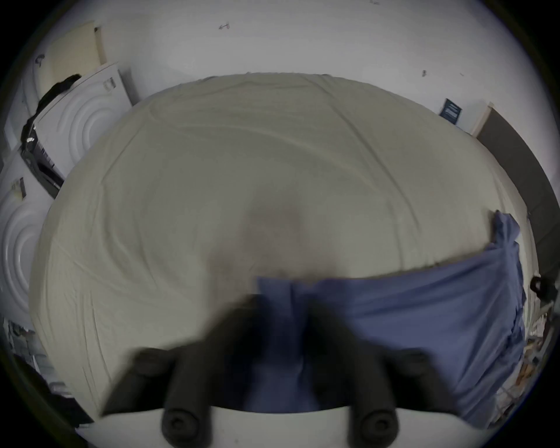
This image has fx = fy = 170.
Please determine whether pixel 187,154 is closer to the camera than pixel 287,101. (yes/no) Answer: Yes
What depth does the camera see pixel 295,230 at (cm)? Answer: About 13.2 centimetres
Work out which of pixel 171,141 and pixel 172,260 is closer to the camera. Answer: Pixel 172,260
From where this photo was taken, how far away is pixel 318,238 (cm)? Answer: About 12.8 centimetres
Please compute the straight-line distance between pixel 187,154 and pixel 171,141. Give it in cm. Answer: About 7.1 centimetres
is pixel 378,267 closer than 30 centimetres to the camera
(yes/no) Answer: Yes
